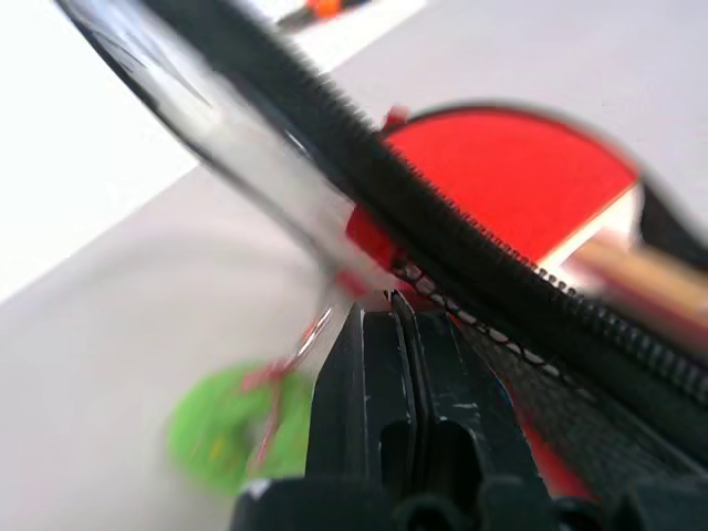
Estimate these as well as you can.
1. Can you see the green tag?
yes
